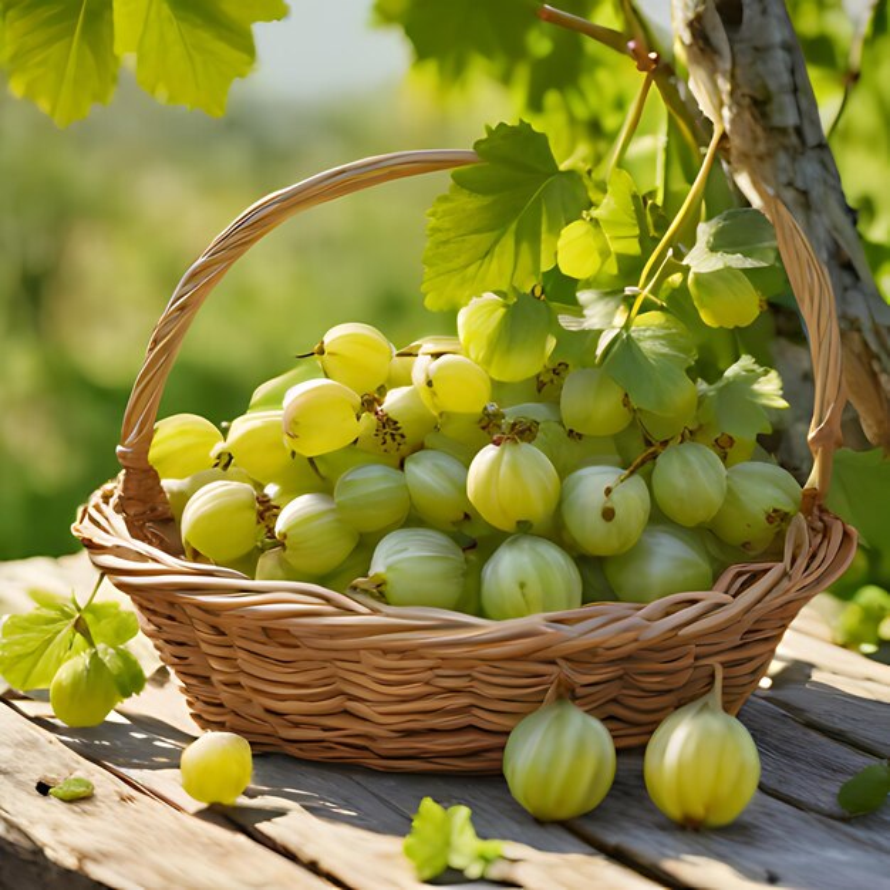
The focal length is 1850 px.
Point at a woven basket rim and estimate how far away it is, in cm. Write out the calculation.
Location: (431, 614)
Opposite edges: (113, 575), (852, 535)
Apparent size = sqrt((852 - 113)^2 + (575 - 535)^2) = 740 px
Actual size: about 16.7 cm
Depth = focal length * actual size / apparent size = 1850 * 16.7 / 740 = 41.8 cm
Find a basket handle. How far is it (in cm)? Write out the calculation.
Location: (401, 167)
Opposite edges: (157, 326), (833, 303)
Apparent size = sqrt((833 - 157)^2 + (326 - 303)^2) = 676 px
Actual size: about 16.7 cm
Depth = focal length * actual size / apparent size = 1850 * 16.7 / 676 = 45.7 cm
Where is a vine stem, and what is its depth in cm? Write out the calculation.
Location: (678, 221)
Opposite edges: (627, 323), (722, 130)
Apparent size = sqrt((722 - 627)^2 + (323 - 130)^2) = 215 px
Actual size: about 5.7 cm
Depth = focal length * actual size / apparent size = 1850 * 5.7 / 215 = 49.0 cm
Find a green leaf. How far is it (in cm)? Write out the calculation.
Location: (499, 218)
Opposite edges: (435, 307), (549, 145)
Apparent size = sqrt((549 - 435)^2 + (307 - 145)^2) = 198 px
Actual size: about 5.2 cm
Depth = focal length * actual size / apparent size = 1850 * 5.2 / 198 = 48.6 cm
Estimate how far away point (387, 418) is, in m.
0.461
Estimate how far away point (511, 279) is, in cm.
48.8
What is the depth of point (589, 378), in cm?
45.2
